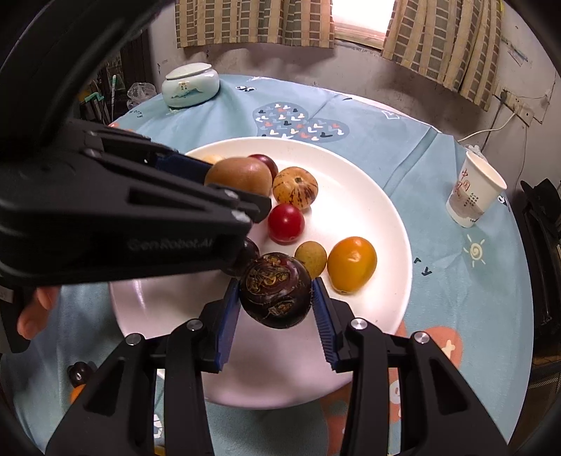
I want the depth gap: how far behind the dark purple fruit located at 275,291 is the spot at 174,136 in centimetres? about 20.3 cm
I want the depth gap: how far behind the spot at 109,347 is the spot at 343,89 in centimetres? about 67.0 cm
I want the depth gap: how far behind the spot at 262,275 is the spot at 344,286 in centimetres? about 3.7 cm
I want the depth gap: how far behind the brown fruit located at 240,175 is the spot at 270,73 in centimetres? about 74.0 cm
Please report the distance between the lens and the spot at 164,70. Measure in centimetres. about 103.0 cm
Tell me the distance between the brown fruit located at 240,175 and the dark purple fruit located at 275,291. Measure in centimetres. about 6.9 cm
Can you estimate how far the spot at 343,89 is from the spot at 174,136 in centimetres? about 82.4 cm
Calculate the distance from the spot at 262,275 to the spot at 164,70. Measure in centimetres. about 164.0 cm
